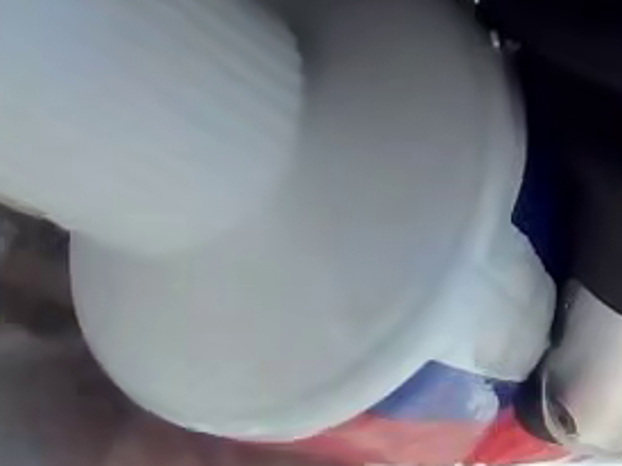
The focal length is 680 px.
distance camera to point (245,55) (inches)	1.5
sensor-to-point (19,458) distance (inches)	2.9
point (340,272) to point (64,46) dist (inches)	0.7
point (64,46) camera range (inches)	1.3
depth at point (270,401) (inches)	1.5
distance from point (19,458) to point (245,55) (inches)	2.2
camera range to point (1,111) (inches)	1.3
straight-line distance point (1,111) to point (469,243) (inches)	1.0
